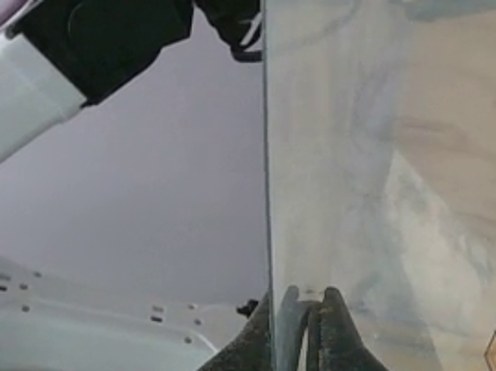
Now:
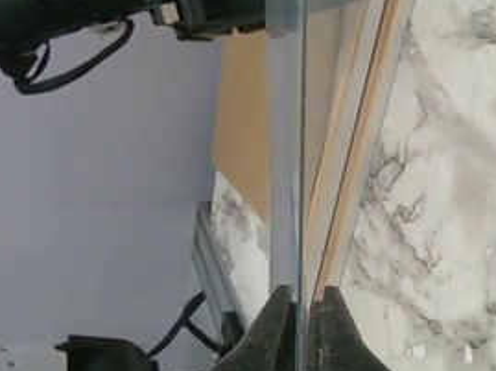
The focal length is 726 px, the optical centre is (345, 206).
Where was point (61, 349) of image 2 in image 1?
[242, 313]
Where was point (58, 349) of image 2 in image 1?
[239, 312]
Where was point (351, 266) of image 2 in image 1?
out of view
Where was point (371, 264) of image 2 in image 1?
out of view
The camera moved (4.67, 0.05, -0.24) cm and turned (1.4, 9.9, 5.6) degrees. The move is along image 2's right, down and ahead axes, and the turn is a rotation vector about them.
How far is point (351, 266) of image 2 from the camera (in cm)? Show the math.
In image 1: out of view, so can't triangulate
Depth by eye: about 40.4 cm
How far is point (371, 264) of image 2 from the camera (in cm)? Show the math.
In image 1: out of view, so can't triangulate
Depth by eye: about 37.8 cm
